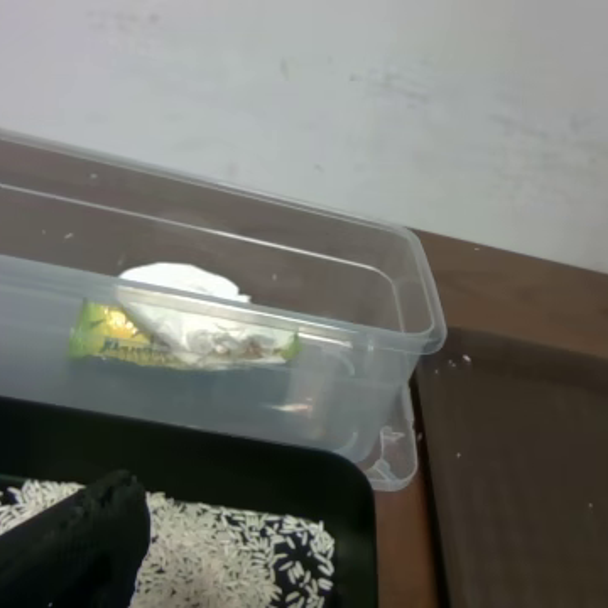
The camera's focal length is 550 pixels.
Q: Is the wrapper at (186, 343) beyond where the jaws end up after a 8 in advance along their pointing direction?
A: Nope
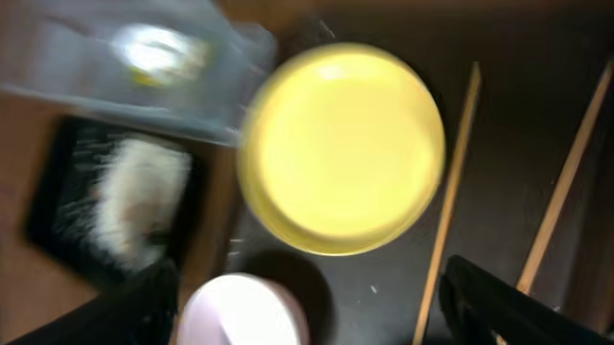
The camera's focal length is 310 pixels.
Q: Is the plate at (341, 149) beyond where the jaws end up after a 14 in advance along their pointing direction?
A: Nope
